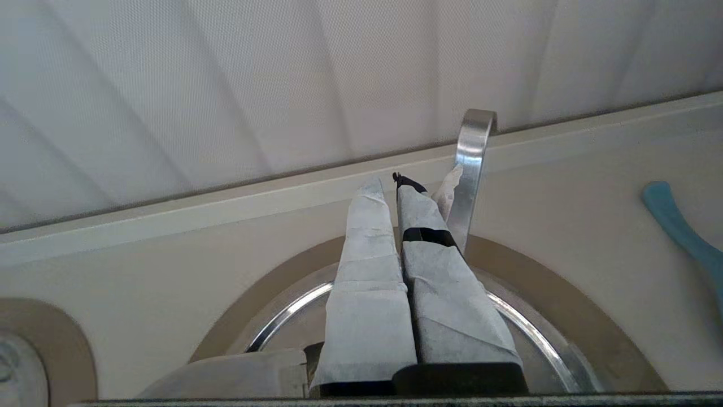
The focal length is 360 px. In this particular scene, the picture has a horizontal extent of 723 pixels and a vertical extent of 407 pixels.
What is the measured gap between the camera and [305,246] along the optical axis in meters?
0.316

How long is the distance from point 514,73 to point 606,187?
12.9 centimetres

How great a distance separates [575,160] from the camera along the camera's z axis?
339 mm

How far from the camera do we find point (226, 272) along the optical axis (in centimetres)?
31.1

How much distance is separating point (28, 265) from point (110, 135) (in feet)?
0.558

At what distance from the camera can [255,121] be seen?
1.000ft

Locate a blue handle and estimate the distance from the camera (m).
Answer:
[678, 226], 0.279 m

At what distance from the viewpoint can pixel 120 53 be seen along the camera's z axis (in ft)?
0.826

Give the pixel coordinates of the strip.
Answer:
(471, 169)

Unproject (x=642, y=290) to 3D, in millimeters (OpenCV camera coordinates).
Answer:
(199, 61, 256)

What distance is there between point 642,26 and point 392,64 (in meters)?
0.199

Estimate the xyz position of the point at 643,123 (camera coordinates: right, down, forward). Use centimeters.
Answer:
(25.2, -7.4, 32.4)

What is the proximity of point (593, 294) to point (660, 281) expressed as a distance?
0.049 m

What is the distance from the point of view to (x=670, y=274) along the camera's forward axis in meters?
0.261

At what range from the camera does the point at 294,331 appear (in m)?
0.266

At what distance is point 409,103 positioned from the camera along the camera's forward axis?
30.9cm
